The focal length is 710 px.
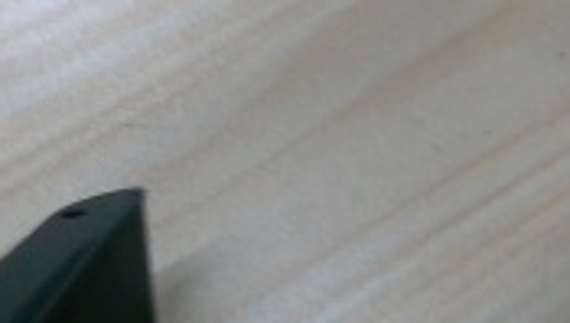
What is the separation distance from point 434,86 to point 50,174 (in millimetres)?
66

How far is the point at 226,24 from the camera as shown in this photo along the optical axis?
13.4 cm

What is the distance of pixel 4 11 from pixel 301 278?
0.255 feet

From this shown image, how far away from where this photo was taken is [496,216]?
0.110m

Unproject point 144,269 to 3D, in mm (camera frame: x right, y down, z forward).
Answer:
(-17, 13, 87)

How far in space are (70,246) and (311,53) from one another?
6.6 centimetres

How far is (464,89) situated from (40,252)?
0.254ft

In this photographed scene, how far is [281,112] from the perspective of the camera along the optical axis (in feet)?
0.403

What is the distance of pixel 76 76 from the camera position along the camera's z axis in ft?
0.426

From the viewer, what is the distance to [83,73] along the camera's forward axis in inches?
5.11

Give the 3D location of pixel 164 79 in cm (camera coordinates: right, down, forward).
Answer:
(-2.1, -1.4, 12.8)

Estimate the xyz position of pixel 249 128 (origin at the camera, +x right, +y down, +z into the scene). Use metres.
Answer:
(-0.006, -0.005, 0.122)

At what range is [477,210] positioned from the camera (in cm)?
11.1

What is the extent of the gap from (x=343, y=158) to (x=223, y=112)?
0.074 feet

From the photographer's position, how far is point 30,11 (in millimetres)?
138

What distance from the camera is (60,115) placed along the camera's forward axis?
0.126 metres

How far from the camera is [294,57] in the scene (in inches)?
5.07

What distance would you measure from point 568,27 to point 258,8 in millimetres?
58
